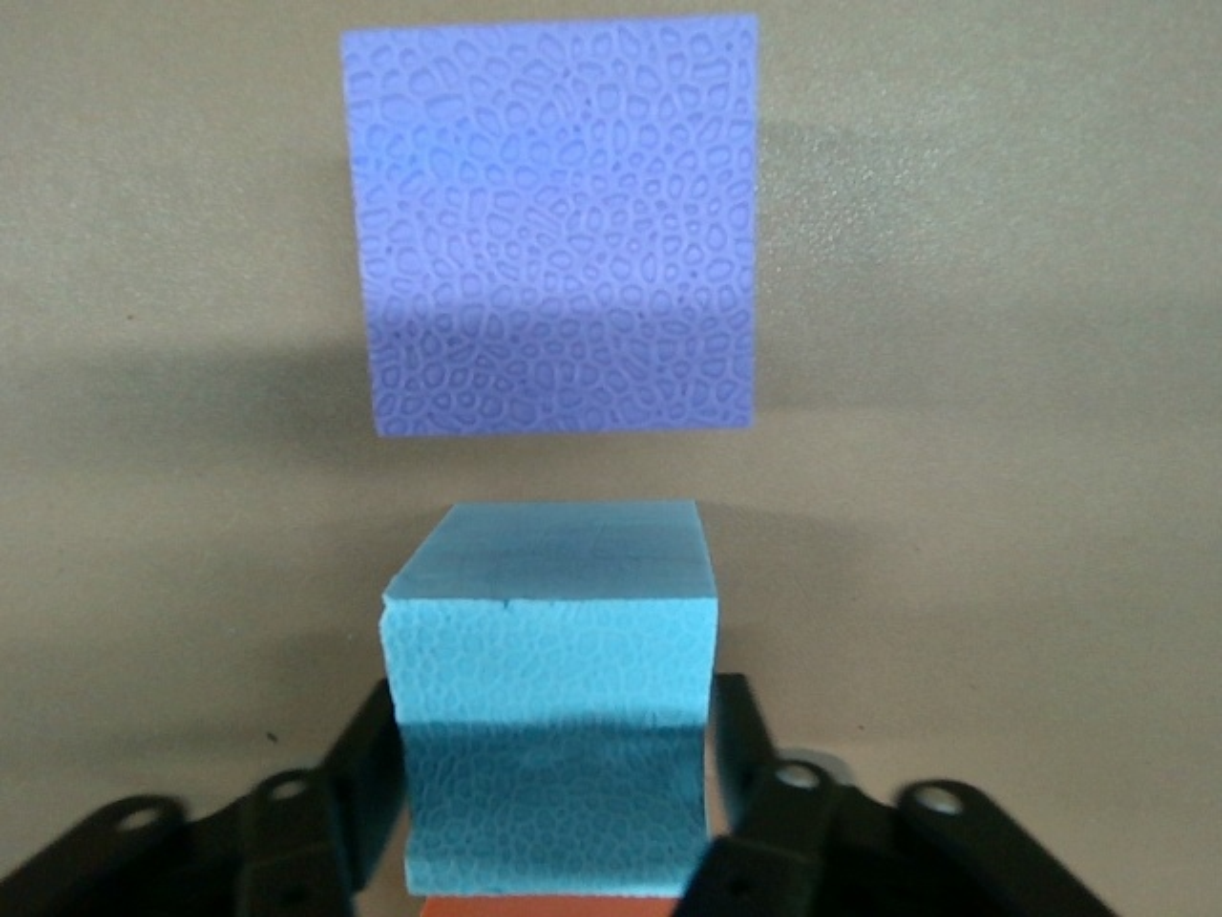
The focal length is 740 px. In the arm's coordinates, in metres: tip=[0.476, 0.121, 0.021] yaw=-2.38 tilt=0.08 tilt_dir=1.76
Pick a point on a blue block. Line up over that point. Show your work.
Blue block: pixel (550, 717)
Where the gripper would land: (567, 730)
Gap right in the image ≈ 0.000 m
Gap up in the image ≈ 0.022 m
Image right, in the arm's axes = (cos(yaw), sin(yaw)) = (cos(-2.38), sin(-2.38)) = (-0.724, -0.690)
Image up, in the arm's axes = (-sin(yaw), cos(yaw)) = (0.690, -0.724)
Move = gap right × image right + gap up × image up = 0.000 × (-0.724, -0.690) + 0.022 × (0.690, -0.724) = (0.015, -0.016) m
Goal = tip + move = (0.476, 0.121) + (0.015, -0.016) = (0.491, 0.105) m
Distance to move = √(0.015² + (-0.016)²) = 0.022 m
Already lined up (within 0.02 m)? 0.022 ≥ 0.02, so no
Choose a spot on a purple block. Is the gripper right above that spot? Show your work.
Purple block: pixel (554, 226)
Where the gripper would land: (567, 730)
Gap right in the image ≈ 0.005 m
Gap up in the image ≈ 0.102 m
Image right, in the arm's axes = (cos(yaw), sin(yaw)) = (cos(-2.38), sin(-2.38)) = (-0.724, -0.690)
Image up, in the arm's axes = (-sin(yaw), cos(yaw)) = (0.690, -0.724)
Move = gap right × image right + gap up × image up = 0.005 × (-0.724, -0.690) + 0.102 × (0.690, -0.724) = (0.067, -0.077) m
Goal = tip + move = (0.476, 0.121) + (0.067, -0.077) = (0.543, 0.044) m
Distance to move = √(0.067² + (-0.077)²) = 0.102 m
Lined up (within 0.02 m)? 0.102 ≥ 0.02, so no
